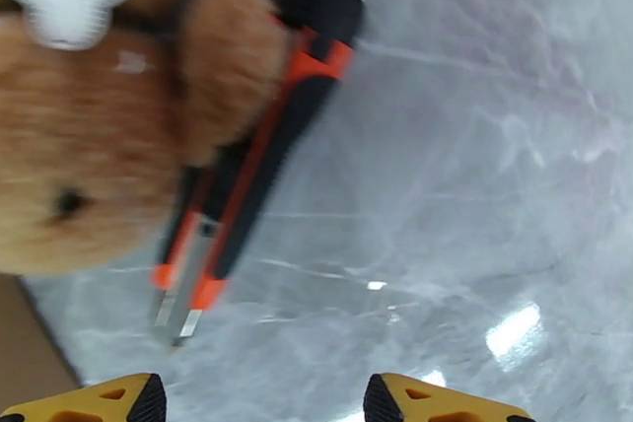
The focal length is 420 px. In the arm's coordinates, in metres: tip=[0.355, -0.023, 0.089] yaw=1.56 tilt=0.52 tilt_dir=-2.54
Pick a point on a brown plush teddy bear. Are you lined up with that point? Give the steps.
Brown plush teddy bear: at (52, 151)
Going straight down, the gripper lands at: (330, 292)
Gap right in the image ≈ -0.061 m
Gap up in the image ≈ 0.058 m
Image right, in the arm's axes = (cos(yaw), sin(yaw)) = (cos(1.56), sin(1.56)) = (0.011, 1.000)
Image up, in the arm's axes = (-sin(yaw), cos(yaw)) = (-1.000, 0.011)
Move = gap right · image right + gap up · image up = -0.061 · (0.011, 1.000) + 0.058 · (-1.000, 0.011) = (-0.059, -0.060) m
Target = tip + move = (0.355, -0.023) + (-0.059, -0.060) = (0.296, -0.083) m
Distance to move = √((-0.059)² + (-0.060)²) = 0.084 m
Lined up (within 0.02 m)? 0.084 ≥ 0.02, so no
